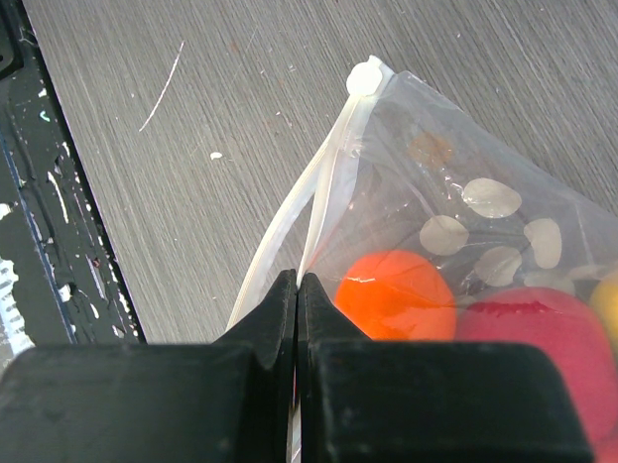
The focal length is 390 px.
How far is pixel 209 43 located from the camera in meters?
0.30

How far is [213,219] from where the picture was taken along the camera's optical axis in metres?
0.30

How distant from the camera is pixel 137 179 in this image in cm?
31.4

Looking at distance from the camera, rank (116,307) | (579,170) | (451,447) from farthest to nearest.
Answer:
(116,307) → (579,170) → (451,447)

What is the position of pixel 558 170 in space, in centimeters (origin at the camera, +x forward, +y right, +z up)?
(24.1, 15.4, 3.8)

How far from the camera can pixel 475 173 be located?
25.0 cm

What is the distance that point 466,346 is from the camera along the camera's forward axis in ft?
0.12

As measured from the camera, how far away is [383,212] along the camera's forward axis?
0.865 ft

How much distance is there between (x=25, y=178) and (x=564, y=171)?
1.386 feet

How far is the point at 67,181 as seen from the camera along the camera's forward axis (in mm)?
330

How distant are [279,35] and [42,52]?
22.2cm

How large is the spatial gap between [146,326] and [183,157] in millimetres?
139

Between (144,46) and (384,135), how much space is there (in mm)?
211

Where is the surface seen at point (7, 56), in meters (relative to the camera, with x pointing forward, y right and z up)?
(0.338, -0.267, 0.155)

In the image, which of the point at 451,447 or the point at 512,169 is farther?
the point at 512,169

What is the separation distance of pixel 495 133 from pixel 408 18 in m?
0.10

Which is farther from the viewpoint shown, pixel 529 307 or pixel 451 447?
pixel 529 307

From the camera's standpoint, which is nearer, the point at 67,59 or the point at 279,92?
the point at 279,92

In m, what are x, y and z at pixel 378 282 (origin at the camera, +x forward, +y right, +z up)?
(0.266, 0.047, -0.034)

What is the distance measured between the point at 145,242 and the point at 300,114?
159 millimetres

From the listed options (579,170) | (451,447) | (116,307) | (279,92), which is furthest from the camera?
(116,307)

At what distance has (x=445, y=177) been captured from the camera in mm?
253

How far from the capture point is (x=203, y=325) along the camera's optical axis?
29.7 centimetres
